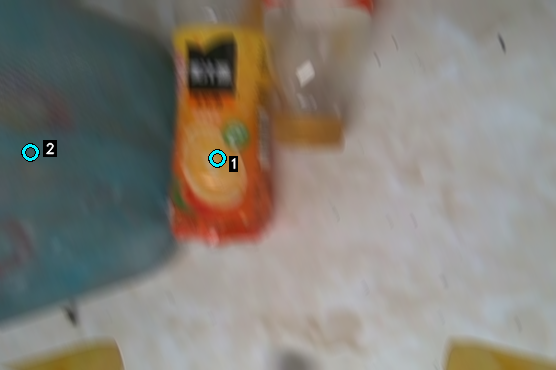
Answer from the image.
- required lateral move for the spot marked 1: left
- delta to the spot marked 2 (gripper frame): left 13 centimeters, up 0 centimeters, forward 14 centimeters
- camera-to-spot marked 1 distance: 25 centimeters
